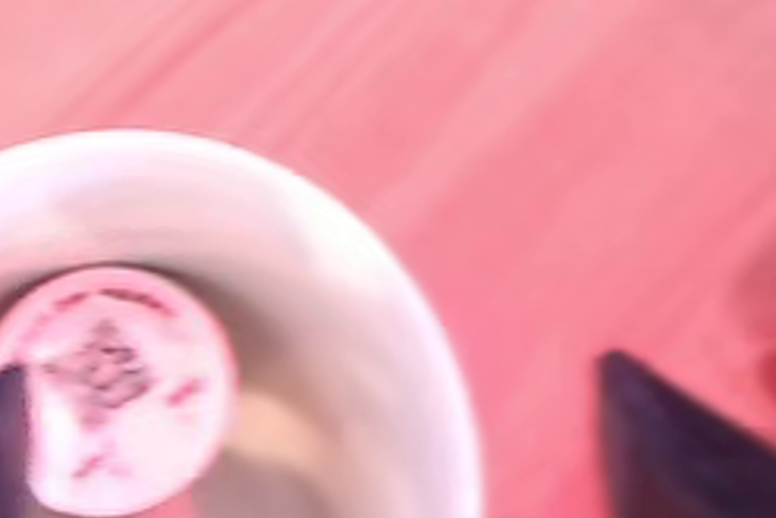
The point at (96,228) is 64 millimeters above the table.
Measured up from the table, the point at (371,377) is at 69 millimeters.
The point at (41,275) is 55 millimeters above the table.
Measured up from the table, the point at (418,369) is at 77 millimeters.
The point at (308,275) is 71 millimeters above the table.
